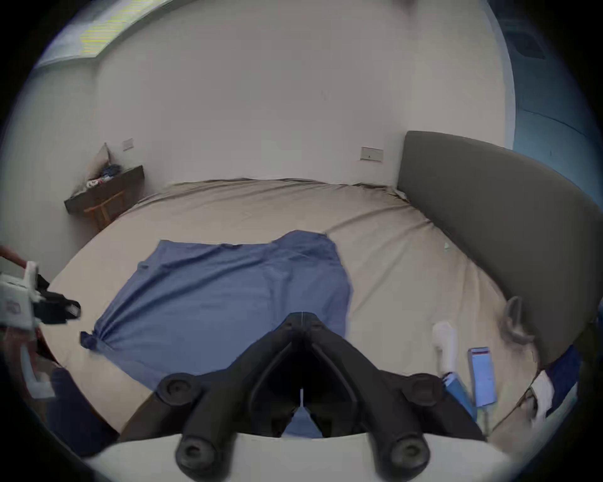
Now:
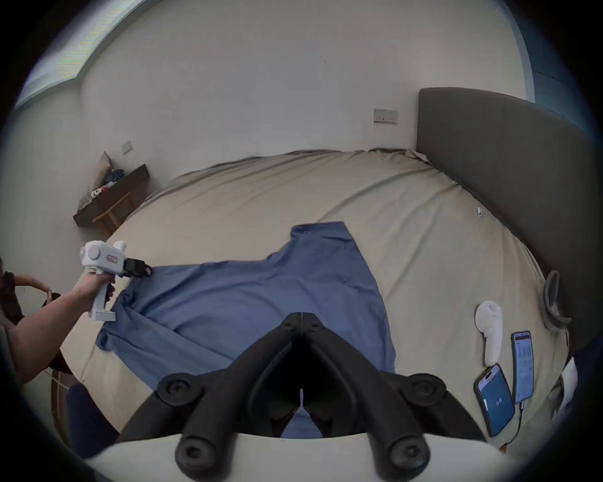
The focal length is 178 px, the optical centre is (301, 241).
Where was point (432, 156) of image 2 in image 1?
[411, 194]
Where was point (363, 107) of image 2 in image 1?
[353, 144]
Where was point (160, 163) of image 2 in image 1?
[156, 168]
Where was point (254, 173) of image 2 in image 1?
[247, 195]
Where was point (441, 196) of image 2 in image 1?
[413, 231]
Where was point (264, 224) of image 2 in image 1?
[255, 243]
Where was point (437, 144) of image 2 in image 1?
[416, 184]
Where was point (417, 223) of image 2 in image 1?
[386, 254]
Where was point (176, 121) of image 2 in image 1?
[180, 131]
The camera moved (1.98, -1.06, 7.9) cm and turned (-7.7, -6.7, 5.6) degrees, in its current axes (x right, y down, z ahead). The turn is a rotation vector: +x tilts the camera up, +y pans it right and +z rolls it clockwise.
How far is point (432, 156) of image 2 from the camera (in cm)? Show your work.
In image 1: (411, 194)
Lens distortion: too large to triangulate
Depth by eye ≈ 82.3 cm
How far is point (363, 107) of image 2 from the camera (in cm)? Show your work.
In image 1: (353, 144)
Lens distortion: too large to triangulate
Depth by eye ≈ 90.0 cm
